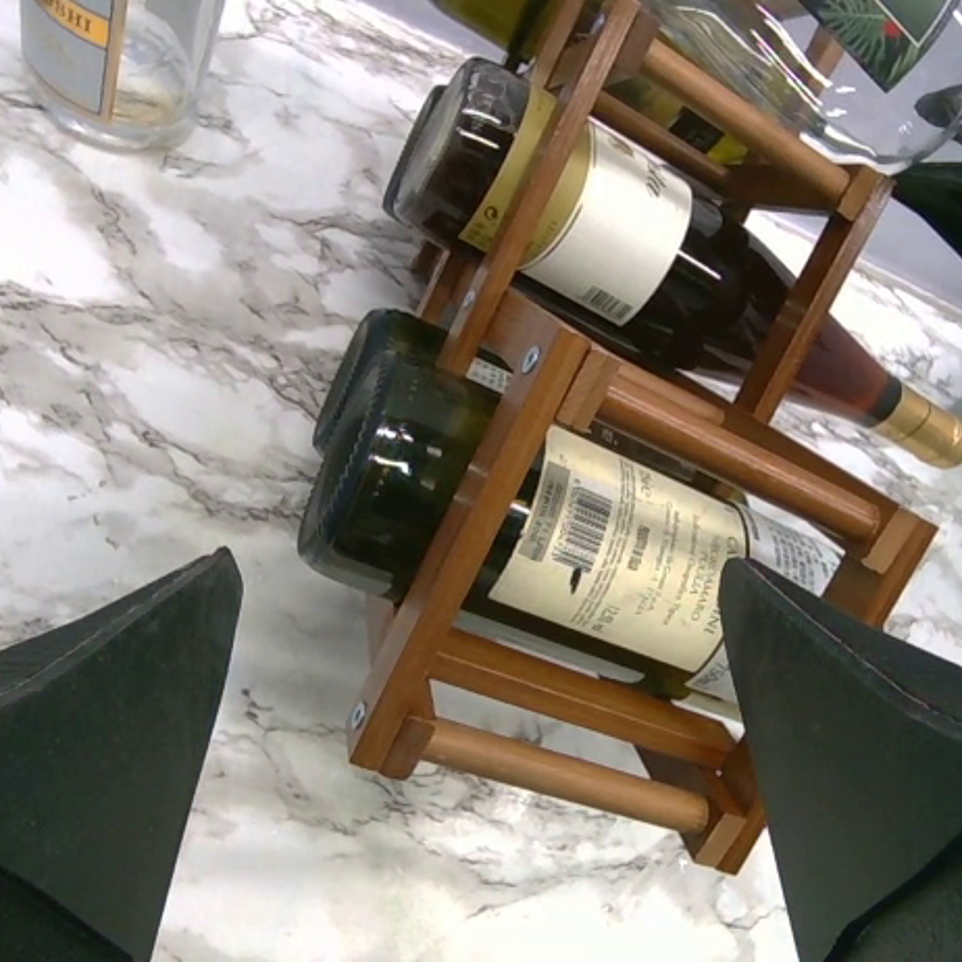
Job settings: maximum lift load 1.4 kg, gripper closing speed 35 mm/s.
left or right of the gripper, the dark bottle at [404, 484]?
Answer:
Left.
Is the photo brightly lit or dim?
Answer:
It is brightly lit, with shiny reflections visible on the glass.
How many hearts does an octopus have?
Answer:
Three hearts
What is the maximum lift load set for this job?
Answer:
The maximum lift load is 1.4 kg.
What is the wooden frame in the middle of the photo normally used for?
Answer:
It is used for storing wine bottles on their sides.
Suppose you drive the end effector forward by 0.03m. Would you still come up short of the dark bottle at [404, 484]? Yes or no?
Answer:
Yes.
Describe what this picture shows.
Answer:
A gripper's two dark fingers point toward a wooden rack holding bottles on their sides, on a white marble-patterned surface with a clear bottle standing nearby.
